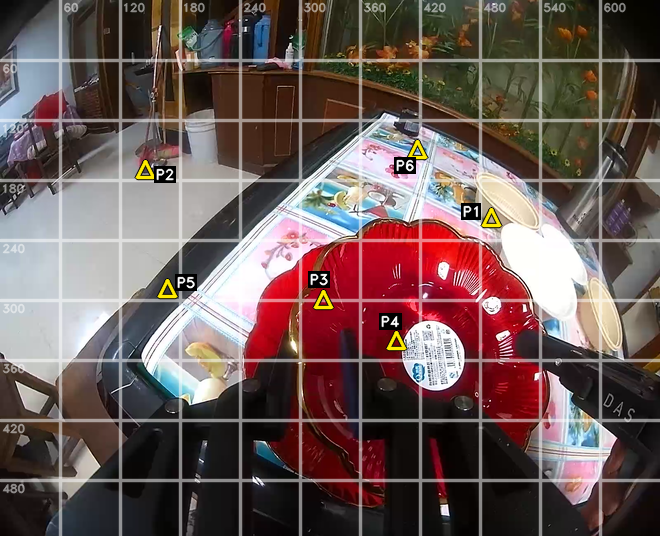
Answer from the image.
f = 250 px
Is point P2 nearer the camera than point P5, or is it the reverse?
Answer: point P5
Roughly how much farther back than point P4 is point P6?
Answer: 33.9cm
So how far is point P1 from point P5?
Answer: 44.3cm
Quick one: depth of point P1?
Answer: 32.7cm
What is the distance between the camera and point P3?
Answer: 12.5cm
